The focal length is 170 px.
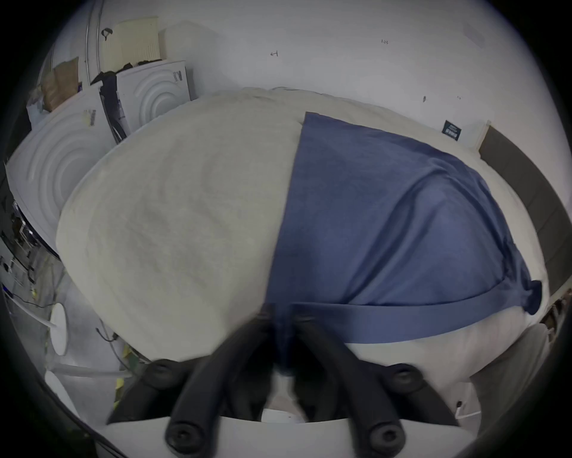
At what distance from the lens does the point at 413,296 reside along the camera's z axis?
0.137 m

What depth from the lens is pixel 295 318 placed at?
9.3 centimetres

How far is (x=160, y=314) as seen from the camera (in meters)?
0.107

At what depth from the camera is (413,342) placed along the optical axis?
0.110 meters

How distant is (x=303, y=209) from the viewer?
0.188 m

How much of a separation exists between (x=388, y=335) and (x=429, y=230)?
152 mm

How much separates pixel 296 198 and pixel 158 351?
20.4 centimetres

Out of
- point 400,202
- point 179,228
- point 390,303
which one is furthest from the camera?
point 400,202

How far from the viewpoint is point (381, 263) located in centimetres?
15.7

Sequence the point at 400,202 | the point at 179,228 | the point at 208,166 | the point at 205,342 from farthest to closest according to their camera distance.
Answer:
the point at 208,166, the point at 400,202, the point at 179,228, the point at 205,342

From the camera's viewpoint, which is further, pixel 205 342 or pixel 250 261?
pixel 250 261

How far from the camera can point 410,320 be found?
4.92 inches

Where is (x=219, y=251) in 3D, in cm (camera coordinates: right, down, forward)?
(-6.1, 2.0, 14.7)

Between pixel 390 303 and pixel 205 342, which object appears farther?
pixel 390 303

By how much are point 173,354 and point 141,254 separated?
10.9 centimetres

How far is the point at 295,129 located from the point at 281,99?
1.192 ft

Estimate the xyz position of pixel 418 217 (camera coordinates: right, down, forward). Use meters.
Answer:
(0.169, -0.016, 0.175)

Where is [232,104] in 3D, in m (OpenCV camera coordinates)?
(-0.189, -0.439, 0.472)

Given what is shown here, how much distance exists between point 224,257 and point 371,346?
0.519ft

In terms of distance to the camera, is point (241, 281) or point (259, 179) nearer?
point (241, 281)

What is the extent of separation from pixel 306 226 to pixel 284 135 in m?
0.207

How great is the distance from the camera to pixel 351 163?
0.761 ft

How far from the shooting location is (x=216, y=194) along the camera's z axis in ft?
0.628
